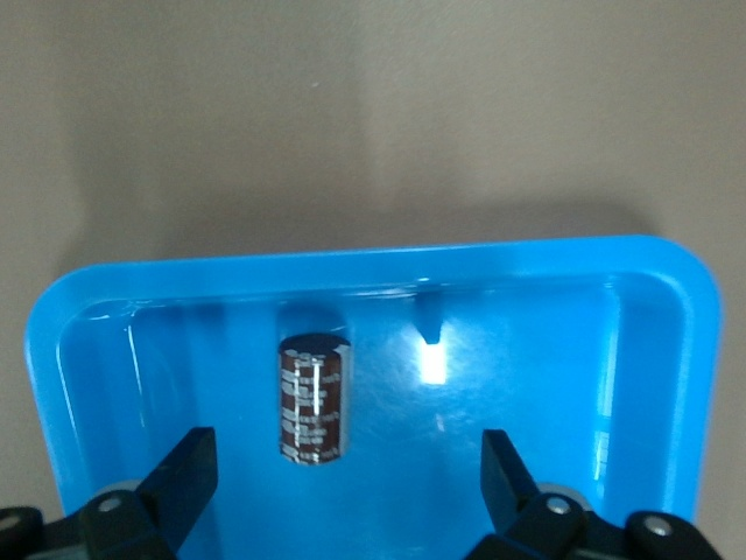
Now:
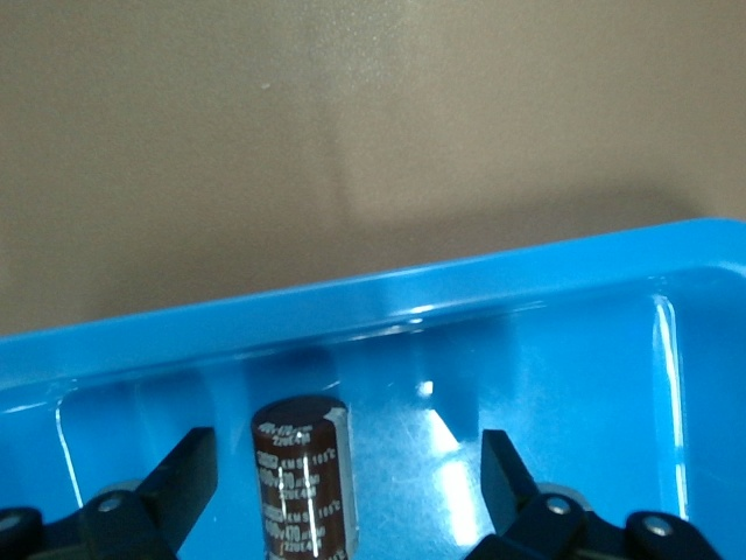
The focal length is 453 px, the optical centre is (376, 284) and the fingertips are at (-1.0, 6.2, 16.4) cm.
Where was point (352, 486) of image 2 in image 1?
[349, 404]
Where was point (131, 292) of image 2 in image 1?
[192, 236]
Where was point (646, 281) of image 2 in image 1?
[601, 278]
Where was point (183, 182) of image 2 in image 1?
[241, 155]
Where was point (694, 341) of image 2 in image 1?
[632, 329]
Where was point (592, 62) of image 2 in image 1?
[582, 93]
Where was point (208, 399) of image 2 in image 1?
[246, 326]
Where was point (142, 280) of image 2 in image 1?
[202, 229]
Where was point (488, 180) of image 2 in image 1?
[486, 180]
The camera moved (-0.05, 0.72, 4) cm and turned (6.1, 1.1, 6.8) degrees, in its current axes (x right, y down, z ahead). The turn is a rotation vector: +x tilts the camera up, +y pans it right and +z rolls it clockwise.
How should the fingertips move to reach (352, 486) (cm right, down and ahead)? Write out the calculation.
Match in image 1: (349, 404)
Lens distortion: small
With the camera's turn undone = (349, 404) rotated by (-6.1, -1.1, -6.8) degrees = (357, 460)
Disparity in y = 460 - 486 = -26 px
Pixels from centre = 460 - 284 = 176 px
Depth = (focal length × move down - pixels from centre × move ahead) / disparity = (453 × 0.72 - 176 × 4) / (-26) = (326.16 - 704) / (-26) = -377.84 / (-26) = 14.5 cm
Right of the camera = (x - centre x) × depth / focal length = (352 - 376) × 14.5 / 453 = -0.8 cm
Down from the camera = (y - centre y) × depth / focal length = (486 - 284) × 14.5 / 453 = 6.5 cm
From the fingertips = (right, down, depth) - fingertips = (-0.8, 6.5, 14.5) - (-1.0, 6.2, 16.4) = (0.2, 0.3, -1.9) cm
Would closing now pinch that exact spot? yes
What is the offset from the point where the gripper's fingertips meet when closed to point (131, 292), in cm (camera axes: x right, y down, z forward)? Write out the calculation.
Match in image 1: (192, 236)
Lens distortion: small
With the camera's turn undone = (192, 236) rotated by (-6.1, -1.1, -6.8) degrees = (181, 307)
Disparity in x = 181 - 131 = 50 px
Pixels from centre = 181 - 376 = -195 px
Depth = (focal length × move right - pixels from centre × move ahead) / disparity = (453 × (-0.05) - (-195) × 4) / 50 = (-22.65 - (-780)) / 50 = 757.35 / 50 = 15.1 cm
Right of the camera = (x - centre x) × depth / focal length = (131 - 376) × 15.1 / 453 = -8.2 cm
Down from the camera = (y - centre y) × depth / focal length = (292 - 284) × 15.1 / 453 = 0.3 cm
From the fingertips = (right, down, depth) - fingertips = (-8.2, 0.3, 15.1) - (-1.0, 6.2, 16.4) = (-7.2, -5.9, -1.3) cm
Would closing now pinch that exact spot? no
